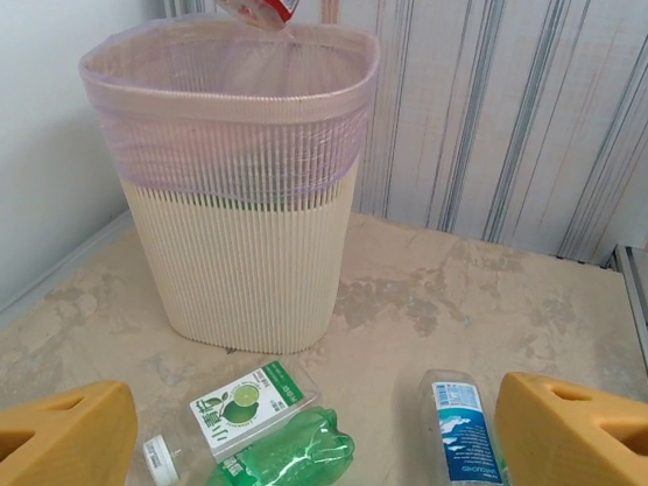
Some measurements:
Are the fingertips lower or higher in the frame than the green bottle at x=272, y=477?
Higher.
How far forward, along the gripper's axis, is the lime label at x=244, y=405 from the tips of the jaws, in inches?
9.1 inches.
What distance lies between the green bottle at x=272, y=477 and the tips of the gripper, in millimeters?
297 millimeters.
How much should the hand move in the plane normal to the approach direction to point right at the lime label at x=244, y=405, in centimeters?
Left 6.0 centimeters / down 25.1 centimeters.
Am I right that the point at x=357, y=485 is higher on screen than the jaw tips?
No.
